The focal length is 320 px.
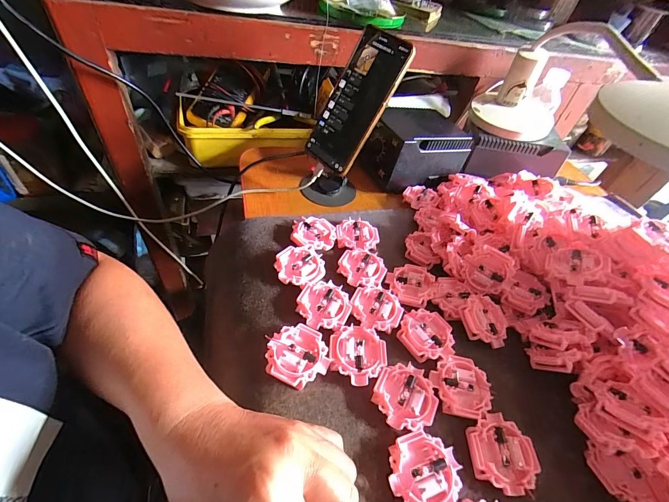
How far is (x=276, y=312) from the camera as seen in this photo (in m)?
0.32

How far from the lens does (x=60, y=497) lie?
0.973 feet

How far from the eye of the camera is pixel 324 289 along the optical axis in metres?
0.33

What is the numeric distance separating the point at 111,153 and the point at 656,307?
0.69 meters

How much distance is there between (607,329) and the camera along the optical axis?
0.30 metres

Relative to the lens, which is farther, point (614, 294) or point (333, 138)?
point (333, 138)

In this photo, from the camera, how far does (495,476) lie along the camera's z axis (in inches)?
9.71

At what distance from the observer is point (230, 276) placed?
1.164ft

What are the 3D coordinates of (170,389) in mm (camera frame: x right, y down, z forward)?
(-116, 98, 228)

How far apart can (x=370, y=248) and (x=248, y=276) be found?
0.480 ft

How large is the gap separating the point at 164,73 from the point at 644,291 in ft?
2.63

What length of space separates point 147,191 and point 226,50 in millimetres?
267

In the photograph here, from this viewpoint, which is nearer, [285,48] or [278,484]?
[278,484]

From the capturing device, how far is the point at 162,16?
0.38 m

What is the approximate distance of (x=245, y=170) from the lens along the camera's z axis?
471 millimetres

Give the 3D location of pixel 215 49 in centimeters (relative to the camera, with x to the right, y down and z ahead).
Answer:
(-15.3, -25.8, 41.0)

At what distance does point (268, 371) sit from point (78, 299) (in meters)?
0.17

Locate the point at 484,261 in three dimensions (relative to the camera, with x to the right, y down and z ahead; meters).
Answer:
(0.164, 0.012, 0.354)

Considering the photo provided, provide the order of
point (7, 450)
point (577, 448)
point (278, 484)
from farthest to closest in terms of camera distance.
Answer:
point (577, 448) > point (7, 450) > point (278, 484)

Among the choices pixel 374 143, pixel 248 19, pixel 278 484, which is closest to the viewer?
pixel 278 484

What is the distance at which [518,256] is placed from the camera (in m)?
0.37

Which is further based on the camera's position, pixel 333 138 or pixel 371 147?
pixel 371 147
